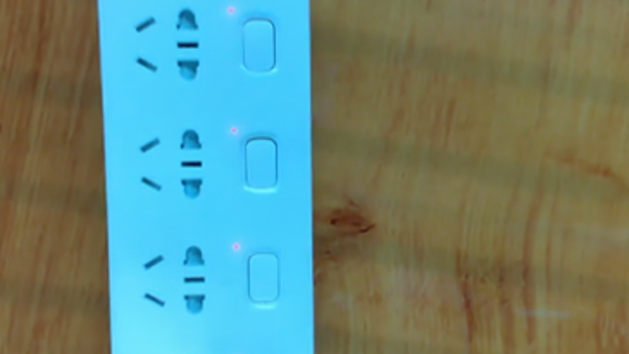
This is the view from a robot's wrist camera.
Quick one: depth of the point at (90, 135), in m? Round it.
0.30 meters
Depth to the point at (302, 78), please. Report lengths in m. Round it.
0.28 meters
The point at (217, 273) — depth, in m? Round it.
0.28 meters
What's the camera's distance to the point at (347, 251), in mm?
318 millimeters
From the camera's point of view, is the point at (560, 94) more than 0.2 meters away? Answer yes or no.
yes
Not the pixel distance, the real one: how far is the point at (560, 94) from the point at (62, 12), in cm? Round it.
20 centimeters
